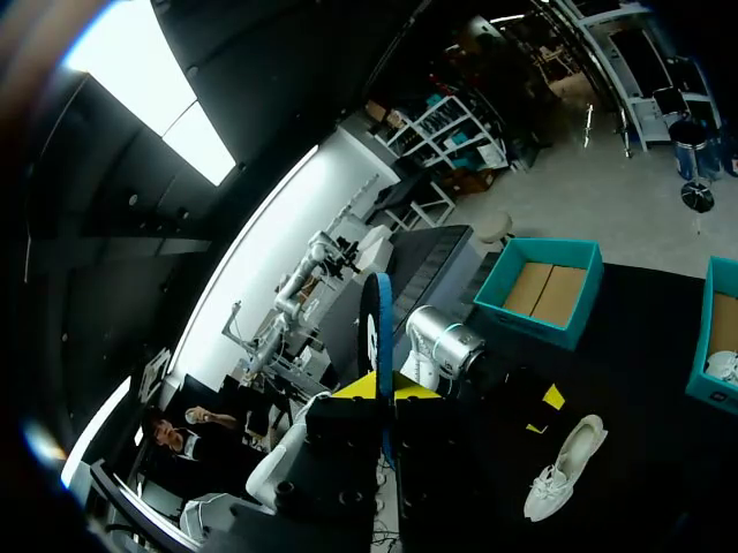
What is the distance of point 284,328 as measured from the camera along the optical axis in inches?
65.06

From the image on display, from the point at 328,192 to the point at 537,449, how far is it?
482.6 centimetres

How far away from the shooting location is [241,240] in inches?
157.75

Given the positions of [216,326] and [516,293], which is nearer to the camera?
[516,293]

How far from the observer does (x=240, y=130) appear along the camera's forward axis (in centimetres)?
264.4

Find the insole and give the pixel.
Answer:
[381,328]

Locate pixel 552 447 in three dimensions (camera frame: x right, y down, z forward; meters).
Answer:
(0.419, 0.416, 0.399)

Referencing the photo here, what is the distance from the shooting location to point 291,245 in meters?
4.349

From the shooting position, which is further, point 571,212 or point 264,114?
point 264,114

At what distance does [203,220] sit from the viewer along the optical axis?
11.570 feet

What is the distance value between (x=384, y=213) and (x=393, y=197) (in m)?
0.895

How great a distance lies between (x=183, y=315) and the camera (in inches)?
146.27

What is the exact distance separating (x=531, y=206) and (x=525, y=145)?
1189 millimetres

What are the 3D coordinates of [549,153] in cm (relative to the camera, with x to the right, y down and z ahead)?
(224.4, -180.3, 244.6)

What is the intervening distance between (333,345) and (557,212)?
7.963 feet

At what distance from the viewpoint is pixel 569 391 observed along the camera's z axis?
46.7 centimetres

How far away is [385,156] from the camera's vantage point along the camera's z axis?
4545 millimetres

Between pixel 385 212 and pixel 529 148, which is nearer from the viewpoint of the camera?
pixel 529 148
